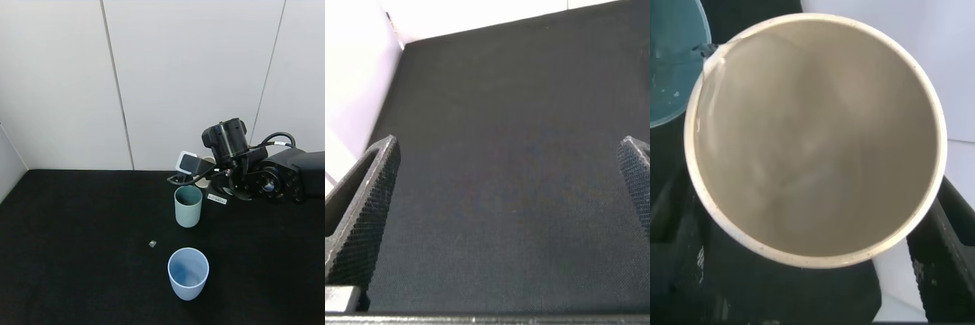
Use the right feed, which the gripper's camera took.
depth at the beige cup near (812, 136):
12.3 centimeters
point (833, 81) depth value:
11.0 centimeters
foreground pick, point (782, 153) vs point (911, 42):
point (782, 153)
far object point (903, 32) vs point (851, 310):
point (851, 310)
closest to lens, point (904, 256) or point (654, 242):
point (654, 242)
